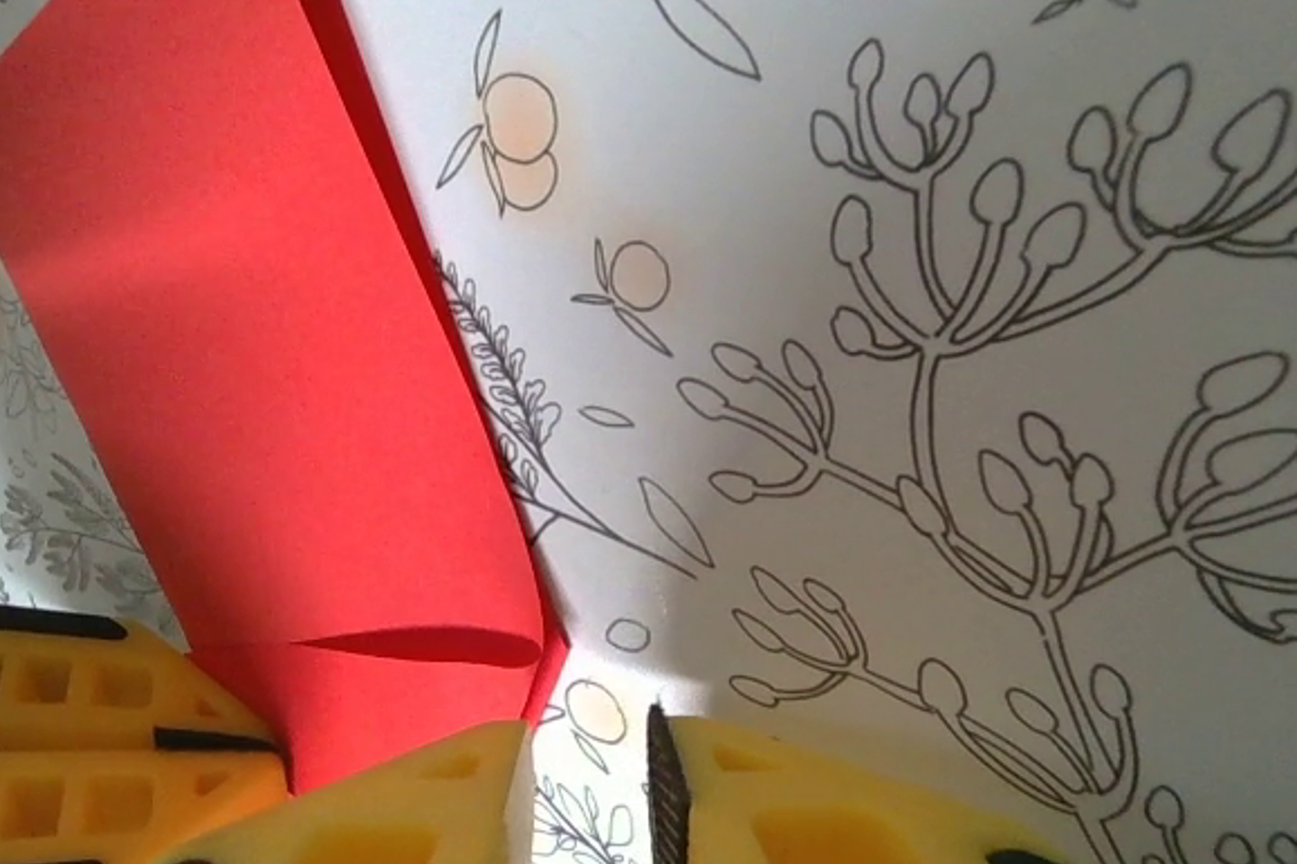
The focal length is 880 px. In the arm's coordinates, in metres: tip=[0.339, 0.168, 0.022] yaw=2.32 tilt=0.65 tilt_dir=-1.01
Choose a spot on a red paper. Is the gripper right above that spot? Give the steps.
Red paper: pixel (171, 155)
Going straight down, the gripper lands at: (652, 705)
Offset right in the picture ≈ -0.078 m
Offset up in the picture ≈ 0.062 m
Picture right, in the arm's axes = (cos(yaw), sin(yaw)) = (cos(2.32), sin(2.32)) = (-0.681, 0.732)
Picture up, in the arm's axes = (-sin(yaw), cos(yaw)) = (-0.732, -0.681)
Move = offset right · picture right + offset up · picture up = -0.078 · (-0.681, 0.732) + 0.062 · (-0.732, -0.681) = (0.008, -0.099) m
Goal = tip + move = (0.339, 0.168) + (0.008, -0.099) = (0.347, 0.069) m
Distance to move = √(0.008² + (-0.099)²) = 0.099 m
Lined up (within 0.02 m)? 0.099 ≥ 0.02, so no
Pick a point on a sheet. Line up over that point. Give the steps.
Sheet: pixel (860, 216)
Going straight down, the gripper lands at: (652, 705)
Offset right in the picture ≈ 0.021 m
Offset up in the picture ≈ 0.056 m
Picture right, in the arm's axes = (cos(yaw), sin(yaw)) = (cos(2.32), sin(2.32)) = (-0.681, 0.732)
Picture up, in the arm's axes = (-sin(yaw), cos(yaw)) = (-0.732, -0.681)
Move = offset right · picture right + offset up · picture up = 0.021 · (-0.681, 0.732) + 0.056 · (-0.732, -0.681) = (-0.055, -0.023) m
Goal = tip + move = (0.339, 0.168) + (-0.055, -0.023) = (0.284, 0.145) m
Distance to move = √((-0.055)² + (-0.023)²) = 0.060 m
Already lined up (within 0.02 m)? 0.060 ≥ 0.02, so no
